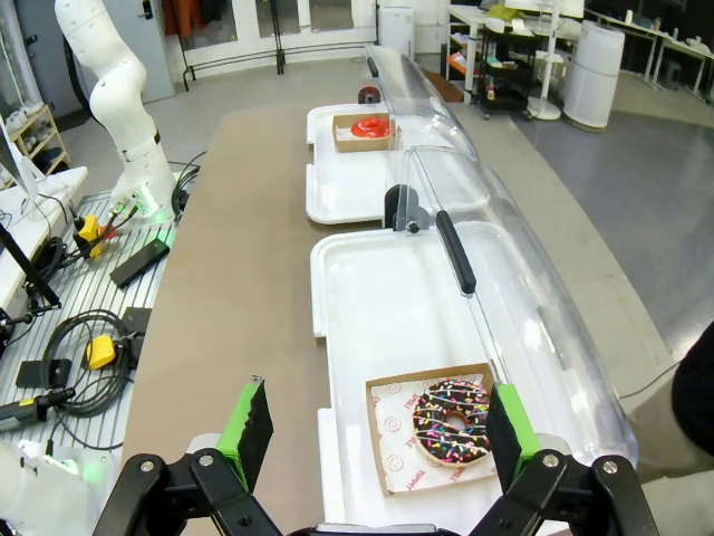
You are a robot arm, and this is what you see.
What's the camera's distance to point x=634, y=325? [feet] Number only.
Answer: 5.0
By how much does the camera's distance to point x=581, y=25 exceed its distance to point x=76, y=458? [feet] Number only.
Answer: 5.8
Not the pixel distance, the real one: how far is point x=434, y=126 from point x=201, y=113? [feet] Number only.
Answer: 10.5
Tell me by how much point x=201, y=113 is farther from the camera than point x=434, y=126. [feet] Number only.
Answer: 8.5
Depth order question: does point x=594, y=239 come after point x=576, y=84 going away from the camera? Answer yes or no.
Answer: No
Could you work out the distance between point x=76, y=458 and point x=576, y=84? [feet] Number only.
Answer: 11.5
